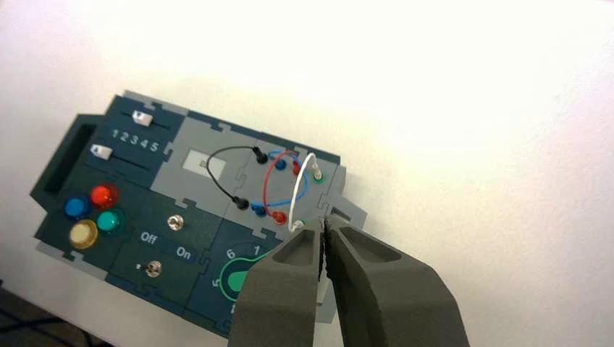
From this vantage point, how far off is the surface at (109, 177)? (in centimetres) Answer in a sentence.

The surface at (109, 177) is at a depth of 36.8 cm.

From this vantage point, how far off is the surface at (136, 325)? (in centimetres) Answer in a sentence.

The surface at (136, 325) is at a depth of 40.4 cm.

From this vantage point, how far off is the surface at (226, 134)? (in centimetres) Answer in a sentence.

The surface at (226, 134) is at a depth of 37.0 cm.

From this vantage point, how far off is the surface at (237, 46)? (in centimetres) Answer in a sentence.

The surface at (237, 46) is at a depth of 51.7 cm.

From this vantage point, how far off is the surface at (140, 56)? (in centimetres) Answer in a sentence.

The surface at (140, 56) is at a depth of 53.5 cm.

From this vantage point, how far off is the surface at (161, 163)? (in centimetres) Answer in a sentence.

The surface at (161, 163) is at a depth of 36.7 cm.

